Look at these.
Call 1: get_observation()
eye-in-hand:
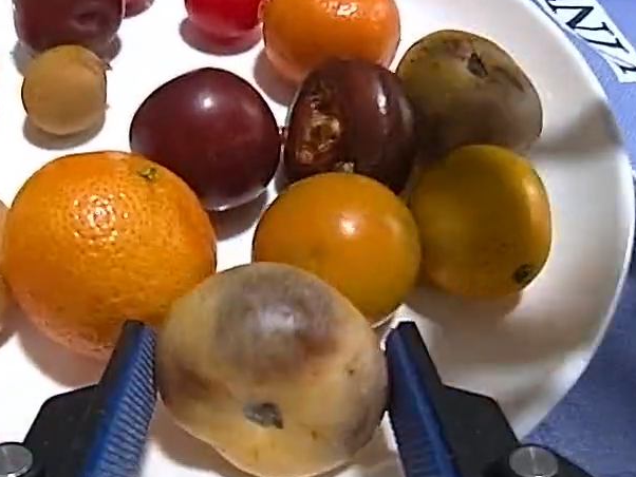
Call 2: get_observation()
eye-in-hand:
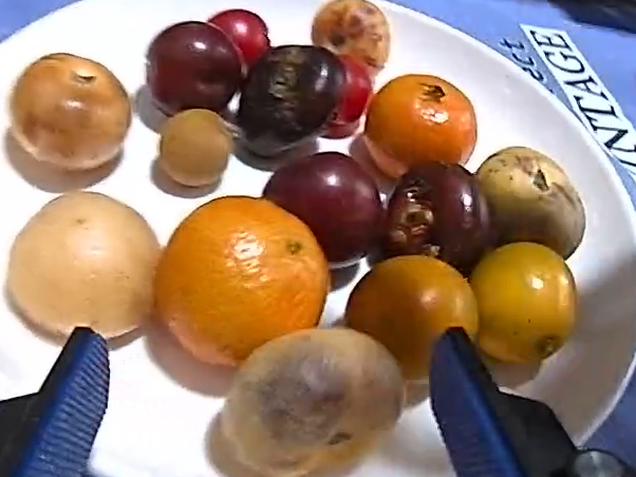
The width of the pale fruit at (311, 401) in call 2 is 46 mm.
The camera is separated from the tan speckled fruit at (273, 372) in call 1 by 102 mm.
